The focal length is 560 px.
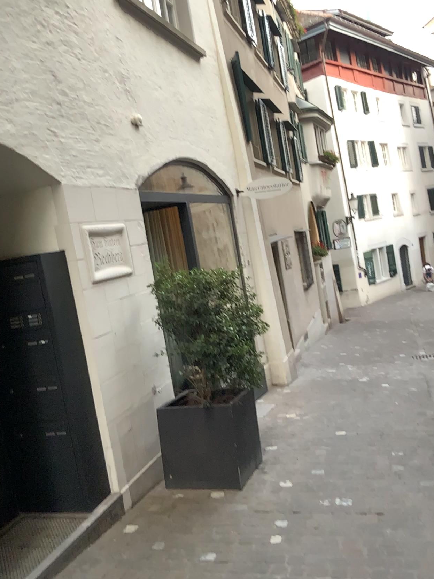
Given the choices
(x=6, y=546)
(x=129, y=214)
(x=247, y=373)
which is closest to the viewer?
(x=6, y=546)

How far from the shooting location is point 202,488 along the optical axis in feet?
13.2

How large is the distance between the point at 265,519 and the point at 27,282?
2100mm

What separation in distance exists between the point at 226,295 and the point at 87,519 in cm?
176

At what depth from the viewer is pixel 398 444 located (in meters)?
4.46

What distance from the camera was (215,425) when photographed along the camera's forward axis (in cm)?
408

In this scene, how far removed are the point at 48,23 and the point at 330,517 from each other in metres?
3.63

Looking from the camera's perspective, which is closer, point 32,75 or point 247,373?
point 32,75

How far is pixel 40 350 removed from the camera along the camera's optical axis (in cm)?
358

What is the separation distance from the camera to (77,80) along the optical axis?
13.0ft

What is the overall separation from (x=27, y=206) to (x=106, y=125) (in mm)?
1013

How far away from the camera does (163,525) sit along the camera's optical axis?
3541mm

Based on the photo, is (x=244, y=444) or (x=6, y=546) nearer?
(x=6, y=546)

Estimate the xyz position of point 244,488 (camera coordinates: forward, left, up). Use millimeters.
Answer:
(3969, -195, -1415)

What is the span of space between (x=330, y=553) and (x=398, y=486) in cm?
97

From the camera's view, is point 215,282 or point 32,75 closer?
point 32,75

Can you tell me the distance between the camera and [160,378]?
470 cm

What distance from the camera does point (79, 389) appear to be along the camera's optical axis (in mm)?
3673

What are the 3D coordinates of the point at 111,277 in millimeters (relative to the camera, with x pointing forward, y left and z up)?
(4147, 786, 93)

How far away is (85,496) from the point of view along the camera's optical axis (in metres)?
3.67

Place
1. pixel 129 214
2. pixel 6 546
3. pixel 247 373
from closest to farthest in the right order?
pixel 6 546
pixel 247 373
pixel 129 214

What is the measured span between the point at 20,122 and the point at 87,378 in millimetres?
1666

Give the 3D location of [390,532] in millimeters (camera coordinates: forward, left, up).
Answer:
(3061, -956, -1340)
